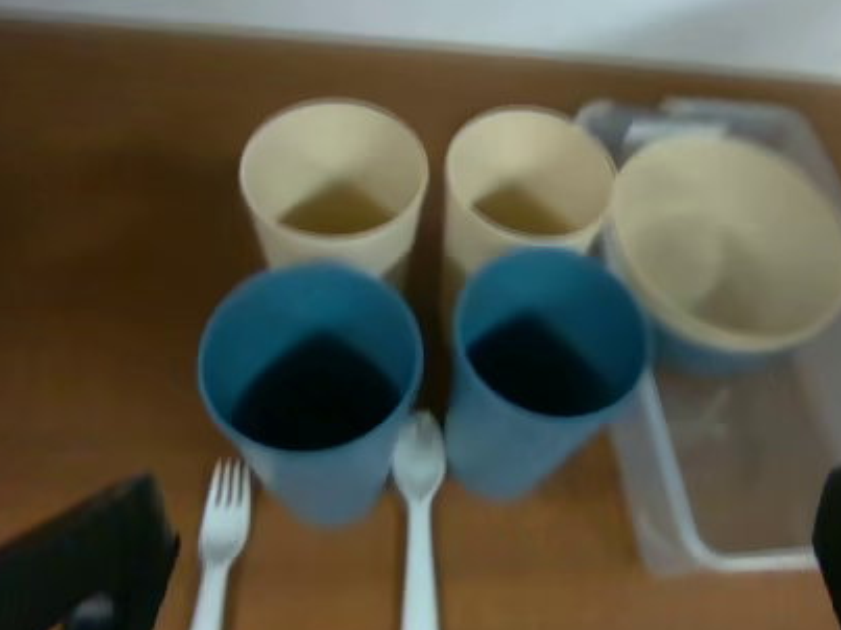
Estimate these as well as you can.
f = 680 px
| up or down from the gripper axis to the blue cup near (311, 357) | Down. |
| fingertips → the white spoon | 0.343 meters. |
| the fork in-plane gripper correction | Left: 0.160 meters and down: 0.236 meters. |
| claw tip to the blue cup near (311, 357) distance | 0.290 meters. |
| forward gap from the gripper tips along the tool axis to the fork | 0.208 meters. |
